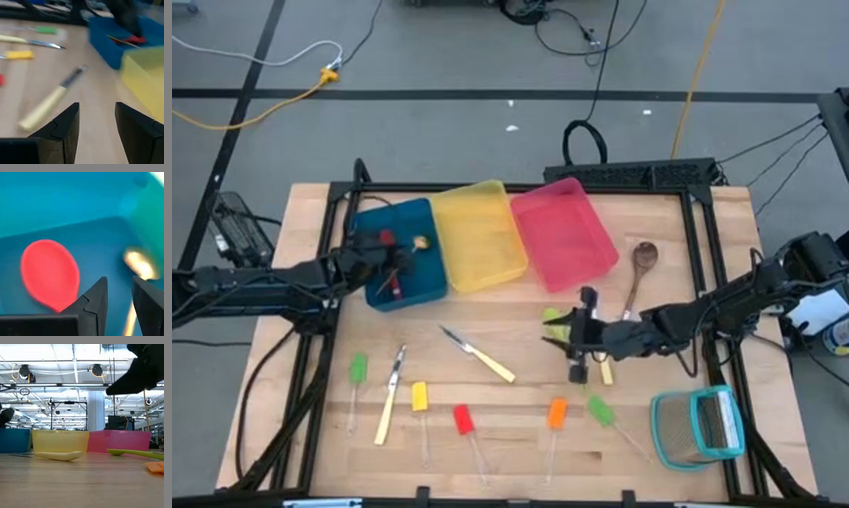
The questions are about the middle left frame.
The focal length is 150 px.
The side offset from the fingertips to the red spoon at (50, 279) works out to 6.0 cm left.
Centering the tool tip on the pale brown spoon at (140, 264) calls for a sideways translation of 2.9 cm right.
